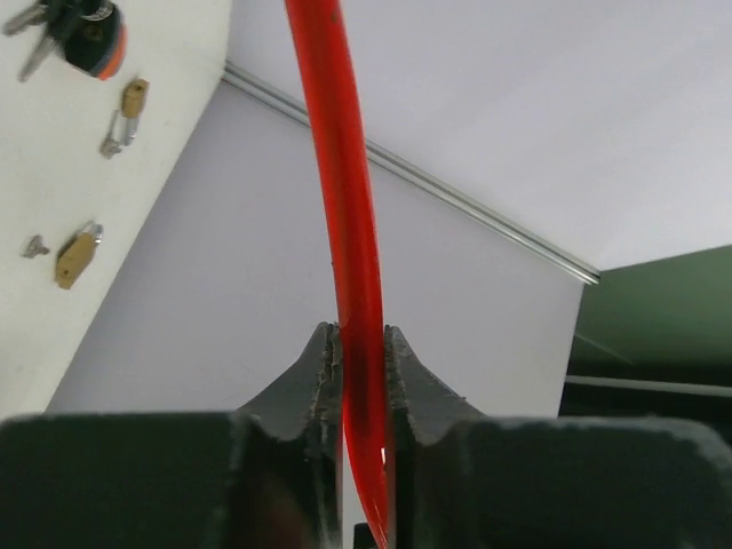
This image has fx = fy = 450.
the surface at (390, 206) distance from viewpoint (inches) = 36.1
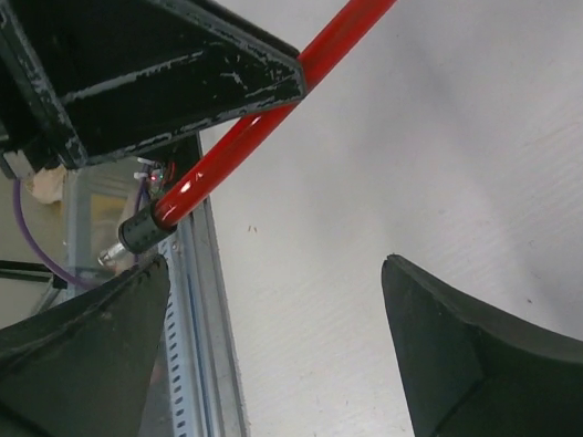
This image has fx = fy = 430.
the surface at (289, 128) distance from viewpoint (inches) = 14.0
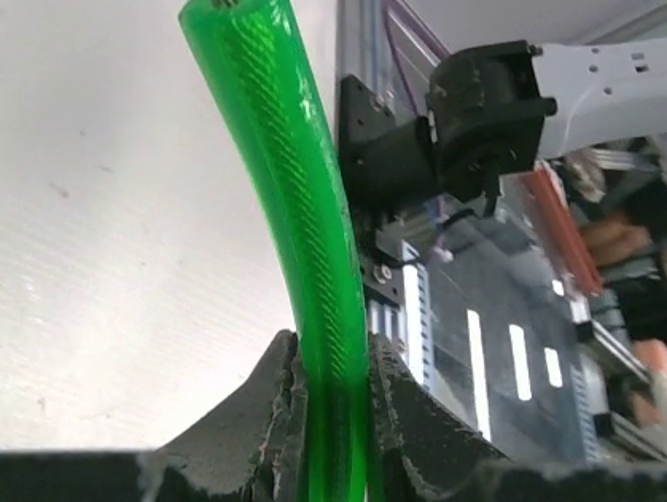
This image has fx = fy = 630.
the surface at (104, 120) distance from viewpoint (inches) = 12.3
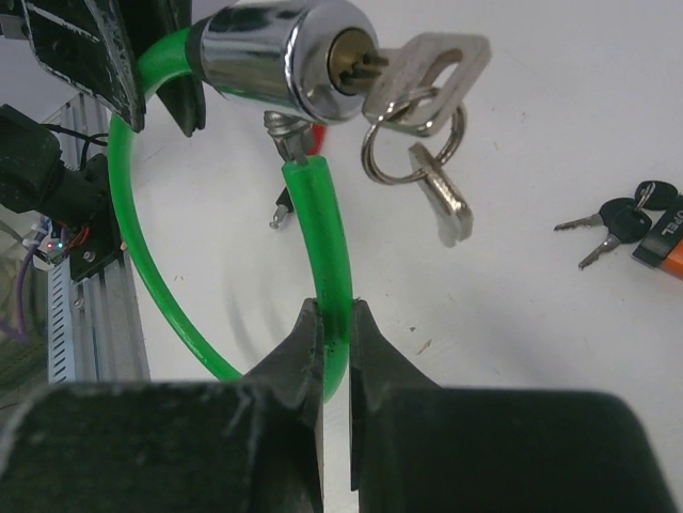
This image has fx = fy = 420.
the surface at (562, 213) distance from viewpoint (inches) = 12.0
